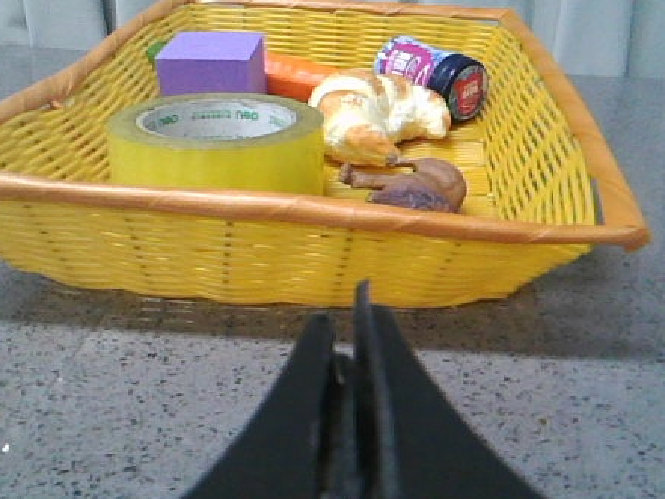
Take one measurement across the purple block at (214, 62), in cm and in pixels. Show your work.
Real size ≈ 7.4 cm
Edges: (155, 64), (265, 61)
Size in the image = √((265 - 155)² + (64 - 61)²) = 110 px
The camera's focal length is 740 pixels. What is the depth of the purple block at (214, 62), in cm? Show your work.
Distance = focal length × real size / size in the image = 740 × 7.4 / 110 = 49.8 cm
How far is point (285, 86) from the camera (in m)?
0.541
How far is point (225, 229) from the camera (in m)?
0.279
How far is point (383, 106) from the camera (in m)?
0.478
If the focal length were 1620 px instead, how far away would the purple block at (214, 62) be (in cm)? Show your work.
Distance = focal length × real size / size in the image = 1620 × 7.4 / 110 = 109.0 cm
